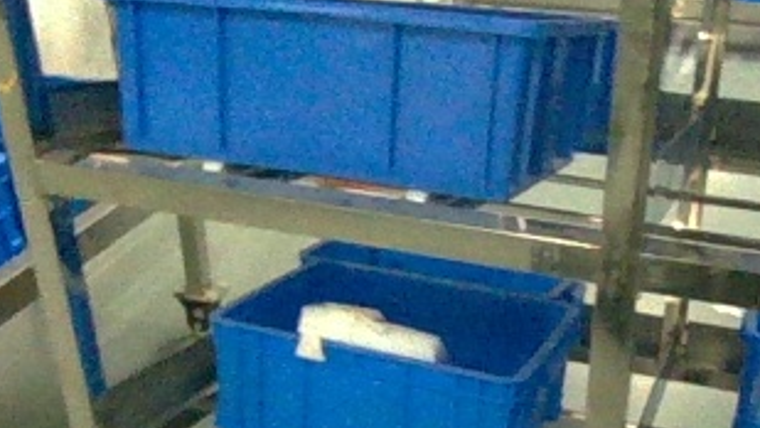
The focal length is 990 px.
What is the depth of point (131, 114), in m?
1.072
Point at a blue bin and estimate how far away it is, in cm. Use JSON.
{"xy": [456, 424], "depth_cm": 120.6}
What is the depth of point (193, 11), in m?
1.001
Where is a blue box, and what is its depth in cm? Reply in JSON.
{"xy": [411, 97], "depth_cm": 95.9}
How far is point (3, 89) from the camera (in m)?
1.040
